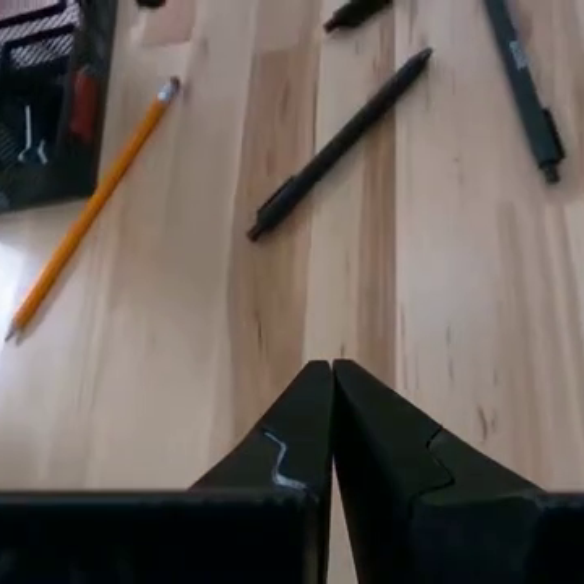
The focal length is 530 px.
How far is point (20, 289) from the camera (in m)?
0.31
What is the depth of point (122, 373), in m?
0.27
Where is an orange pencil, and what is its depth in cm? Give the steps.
Pixel: (106, 187)
Opposite edges: (9, 338), (176, 79)
Span in the image = √((176 − 9)² + (338 − 79)²) = 308 px
Real span ≈ 18.6 cm
Depth = focal length × real span / span in the image = 530 × 18.6 / 308 = 32.0 cm
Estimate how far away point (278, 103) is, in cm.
30.7
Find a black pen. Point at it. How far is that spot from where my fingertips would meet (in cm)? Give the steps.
Where the fingertips would meet: pixel (341, 388), depth ≈ 11.0 cm
Black pen: pixel (294, 188), depth ≈ 27.8 cm
Forward = object depth − fingertip depth = 27.8 − 11.0 = 16.8 cm
Right of the fingertips ≈ -0.9 cm
Down from the fingertips ≈ -7.6 cm
Total distance = √(forward² + right² + down²) = √(16.8² + (-0.9)² + (-7.6)²) = 18.5 cm
